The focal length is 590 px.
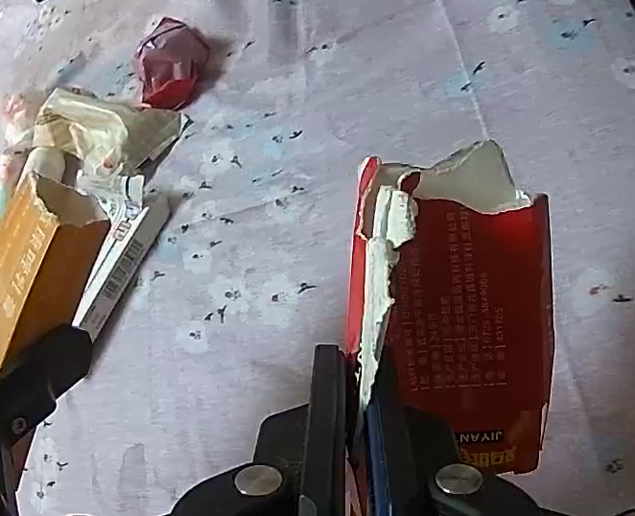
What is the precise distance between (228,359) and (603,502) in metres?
0.176

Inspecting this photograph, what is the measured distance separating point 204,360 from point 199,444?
0.042 m

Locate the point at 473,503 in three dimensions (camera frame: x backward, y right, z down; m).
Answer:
(-0.075, 0.021, 0.035)

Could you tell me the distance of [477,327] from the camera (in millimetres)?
132

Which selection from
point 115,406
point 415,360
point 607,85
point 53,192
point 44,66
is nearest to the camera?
point 415,360

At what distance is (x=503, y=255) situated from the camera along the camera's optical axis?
0.432ft

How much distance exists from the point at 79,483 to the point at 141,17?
0.356m

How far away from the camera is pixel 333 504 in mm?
80

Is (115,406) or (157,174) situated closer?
(115,406)

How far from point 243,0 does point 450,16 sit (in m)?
0.166

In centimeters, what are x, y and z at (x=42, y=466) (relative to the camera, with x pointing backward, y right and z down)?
(-29.7, -15.7, 12.2)

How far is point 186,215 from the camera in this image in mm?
323

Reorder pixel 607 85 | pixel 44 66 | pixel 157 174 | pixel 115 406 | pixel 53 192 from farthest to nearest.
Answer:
pixel 44 66 → pixel 157 174 → pixel 115 406 → pixel 607 85 → pixel 53 192

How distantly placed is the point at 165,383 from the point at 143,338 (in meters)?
0.032

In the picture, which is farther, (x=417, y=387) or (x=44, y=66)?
(x=44, y=66)

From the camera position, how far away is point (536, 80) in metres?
0.256

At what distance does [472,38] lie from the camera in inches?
11.22

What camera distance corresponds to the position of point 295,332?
26.3cm

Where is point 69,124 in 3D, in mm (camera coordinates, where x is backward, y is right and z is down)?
(-381, -175, -91)

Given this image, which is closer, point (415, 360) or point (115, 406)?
point (415, 360)

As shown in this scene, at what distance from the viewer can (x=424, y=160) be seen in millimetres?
268

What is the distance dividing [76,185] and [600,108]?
335 millimetres

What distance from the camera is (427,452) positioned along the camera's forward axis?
92 mm
